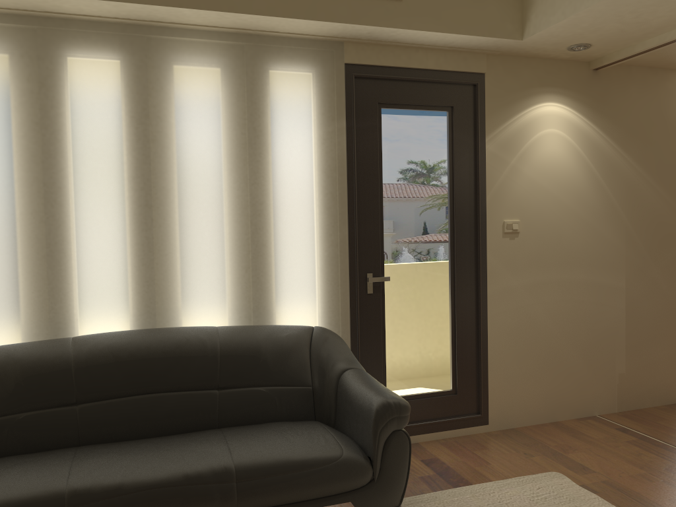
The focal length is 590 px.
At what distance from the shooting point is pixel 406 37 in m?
3.60

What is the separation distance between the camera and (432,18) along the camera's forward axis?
350 centimetres

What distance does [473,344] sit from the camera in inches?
159

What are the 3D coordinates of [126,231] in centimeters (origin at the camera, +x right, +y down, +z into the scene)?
(-118, -12, 326)

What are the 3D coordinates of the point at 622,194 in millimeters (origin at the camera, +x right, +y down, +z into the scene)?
(2124, -442, 4375)

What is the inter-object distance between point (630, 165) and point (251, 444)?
3.47m

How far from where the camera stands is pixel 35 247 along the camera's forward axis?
312 cm

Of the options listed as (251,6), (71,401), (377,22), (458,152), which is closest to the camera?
(71,401)

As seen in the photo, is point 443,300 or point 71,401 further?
point 443,300

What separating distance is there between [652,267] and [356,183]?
2.49 metres

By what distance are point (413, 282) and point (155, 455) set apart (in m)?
2.01

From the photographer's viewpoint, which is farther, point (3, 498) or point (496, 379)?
point (496, 379)

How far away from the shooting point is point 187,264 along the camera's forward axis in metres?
3.37

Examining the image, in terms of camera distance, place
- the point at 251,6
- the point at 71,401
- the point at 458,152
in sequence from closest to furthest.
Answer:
the point at 71,401, the point at 251,6, the point at 458,152

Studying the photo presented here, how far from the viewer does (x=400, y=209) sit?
3.86 meters

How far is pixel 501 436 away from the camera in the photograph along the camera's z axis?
3.98 meters

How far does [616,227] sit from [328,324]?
2.35m

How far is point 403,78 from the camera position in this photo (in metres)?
3.78

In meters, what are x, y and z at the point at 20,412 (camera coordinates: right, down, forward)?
(-1.48, 0.74, 2.73)

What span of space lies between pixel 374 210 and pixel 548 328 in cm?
158

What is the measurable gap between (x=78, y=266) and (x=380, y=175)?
1885mm

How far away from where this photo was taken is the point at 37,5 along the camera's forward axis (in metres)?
2.97

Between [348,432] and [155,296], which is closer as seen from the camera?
[348,432]
